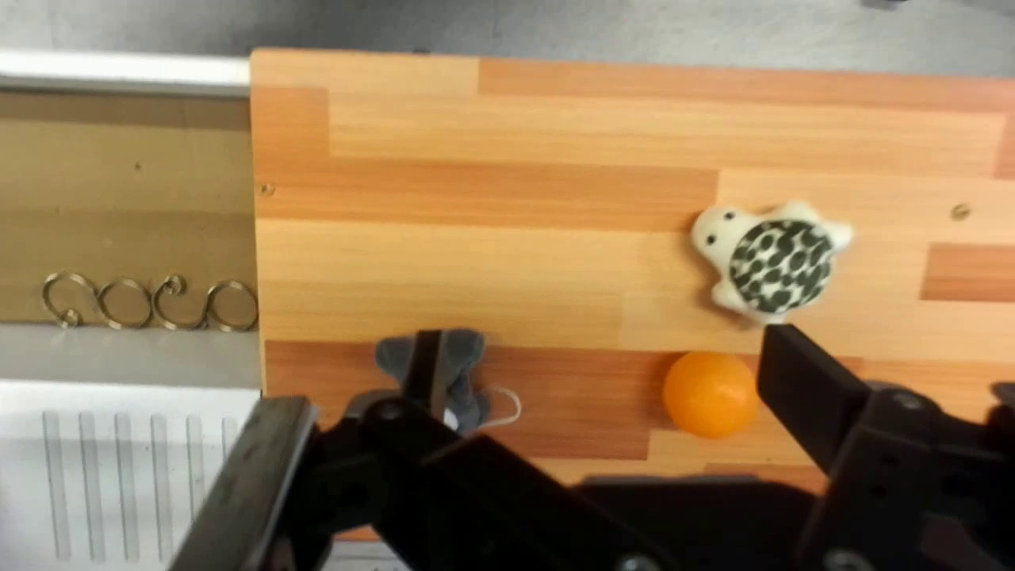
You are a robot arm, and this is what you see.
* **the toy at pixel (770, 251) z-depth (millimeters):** 264
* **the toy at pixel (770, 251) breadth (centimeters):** 6.5
